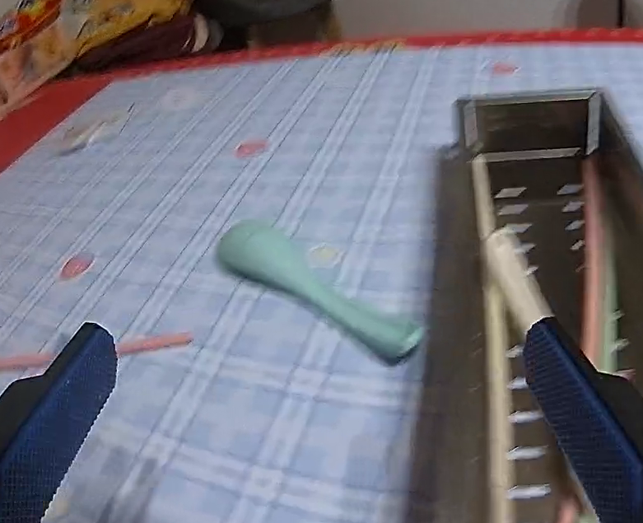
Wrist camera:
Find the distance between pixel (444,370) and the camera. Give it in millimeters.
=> 207 millimeters
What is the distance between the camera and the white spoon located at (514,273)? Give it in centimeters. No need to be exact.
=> 22 centimeters
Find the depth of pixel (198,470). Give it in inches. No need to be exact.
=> 8 inches
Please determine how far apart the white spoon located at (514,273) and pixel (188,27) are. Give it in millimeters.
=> 795 millimeters
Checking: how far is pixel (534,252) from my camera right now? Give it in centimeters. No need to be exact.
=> 24 centimeters
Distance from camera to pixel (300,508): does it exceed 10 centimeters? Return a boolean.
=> true
